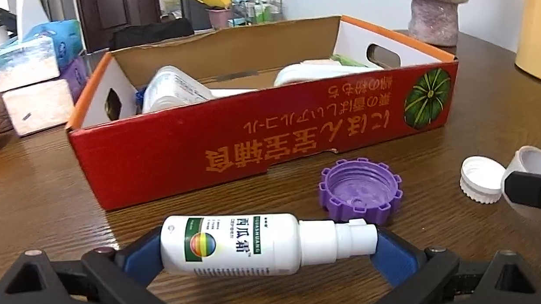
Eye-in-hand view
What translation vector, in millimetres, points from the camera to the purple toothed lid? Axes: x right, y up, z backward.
[58, -26, -205]
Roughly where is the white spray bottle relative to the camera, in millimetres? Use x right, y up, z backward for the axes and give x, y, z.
[-17, -38, -129]
